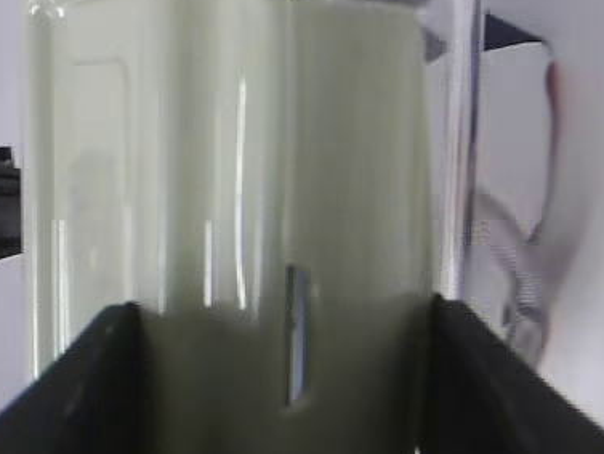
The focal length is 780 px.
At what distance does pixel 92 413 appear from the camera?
0.089m

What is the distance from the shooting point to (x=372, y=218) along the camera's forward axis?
3.55 inches

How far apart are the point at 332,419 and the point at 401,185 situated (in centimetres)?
2.9

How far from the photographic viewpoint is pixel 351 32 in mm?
85

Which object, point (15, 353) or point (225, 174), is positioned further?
point (15, 353)

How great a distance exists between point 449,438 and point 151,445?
0.130ft

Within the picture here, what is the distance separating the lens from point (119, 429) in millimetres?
100

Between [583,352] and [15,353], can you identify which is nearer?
[583,352]

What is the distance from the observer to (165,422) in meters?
0.103

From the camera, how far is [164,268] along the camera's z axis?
0.321 feet

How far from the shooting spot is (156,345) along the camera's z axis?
10.3cm

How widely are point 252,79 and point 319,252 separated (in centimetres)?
2.1

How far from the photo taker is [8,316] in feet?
2.816

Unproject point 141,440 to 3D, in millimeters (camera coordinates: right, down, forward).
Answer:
(-22, 30, 111)

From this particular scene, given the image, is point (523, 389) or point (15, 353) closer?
point (523, 389)

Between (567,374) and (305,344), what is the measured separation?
1.131ft

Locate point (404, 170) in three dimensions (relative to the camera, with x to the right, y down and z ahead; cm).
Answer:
(1.2, -0.7, 9.1)
